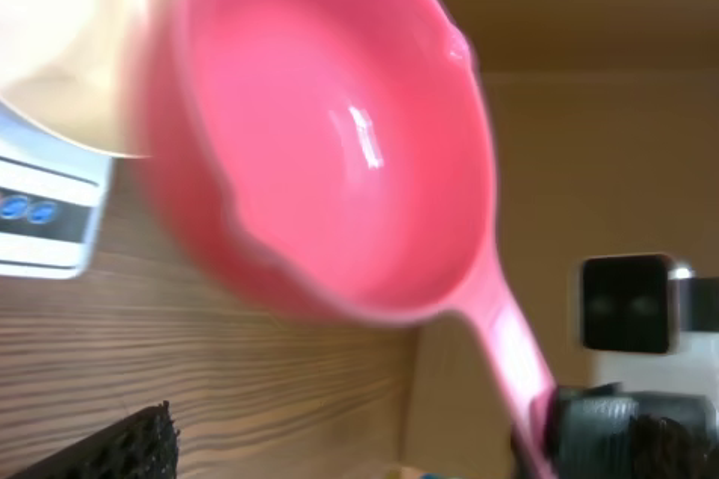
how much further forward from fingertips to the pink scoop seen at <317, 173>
32 millimeters forward.
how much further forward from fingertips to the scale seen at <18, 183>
181 millimeters forward.
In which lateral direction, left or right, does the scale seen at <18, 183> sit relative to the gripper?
Left!
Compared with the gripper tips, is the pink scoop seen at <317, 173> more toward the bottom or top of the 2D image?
Top.
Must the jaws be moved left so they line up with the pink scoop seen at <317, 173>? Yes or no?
Yes
